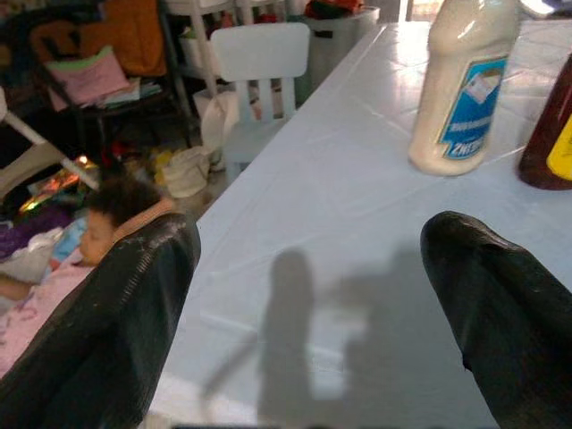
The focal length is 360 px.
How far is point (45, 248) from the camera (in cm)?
90.8
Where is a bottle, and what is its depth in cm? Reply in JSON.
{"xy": [474, 33], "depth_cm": 21.0}
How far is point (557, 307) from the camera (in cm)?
6.1
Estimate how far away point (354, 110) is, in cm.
38.6
